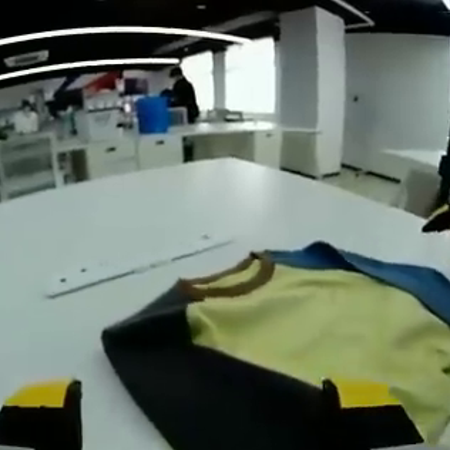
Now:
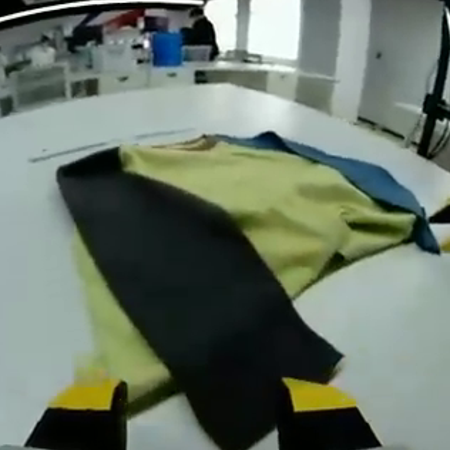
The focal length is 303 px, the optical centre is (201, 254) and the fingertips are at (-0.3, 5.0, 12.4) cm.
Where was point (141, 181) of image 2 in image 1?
[227, 366]
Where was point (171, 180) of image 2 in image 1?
[258, 355]
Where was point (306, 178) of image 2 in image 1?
[388, 315]
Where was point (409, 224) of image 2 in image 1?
out of view
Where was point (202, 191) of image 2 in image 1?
[294, 364]
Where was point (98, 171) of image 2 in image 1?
[158, 344]
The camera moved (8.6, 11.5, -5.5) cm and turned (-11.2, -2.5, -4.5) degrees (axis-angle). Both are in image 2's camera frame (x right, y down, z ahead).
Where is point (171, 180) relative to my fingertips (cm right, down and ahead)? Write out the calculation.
Same point in image 1: (258, 355)
Lens distortion: small
Corrected for the turn = (258, 355) rotated by (11.2, 2.5, 4.5) degrees = (263, 298)
Disparity in y = 298 − 180 = 118 px
Pixels from centre = 298 − 254 = 44 px
Depth = (focal length × move down − pixels from centre × move ahead) ÷ disparity = (303 × 11.5 − 44 × (-5.5)) ÷ 118 = (3484.5 − (-242)) ÷ 118 = 3726.5 ÷ 118 = 31.6 cm
Right of the camera ≈ -3.2 cm
Down from the camera ≈ -7.9 cm
From the fingertips = (right, down, depth) − fingertips = (-3.2, -7.9, 31.6) − (-0.3, 5.0, 12.4) = (-2.9, -12.9, 19.2) cm
Is that point where the fingertips would close? no
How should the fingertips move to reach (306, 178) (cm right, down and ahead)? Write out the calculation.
Same point in image 1: (388, 315)
Lens distortion: too large to triangulate
Depth by eye ≈ 32.2 cm
Right of the camera ≈ 12.0 cm
Down from the camera ≈ -8.6 cm
From the fingertips = (right, down, depth) − fingertips = (12.0, -8.6, 32.2) − (-0.3, 5.0, 12.4) = (12.3, -13.6, 19.8) cm
Is that point where the fingertips would close? no
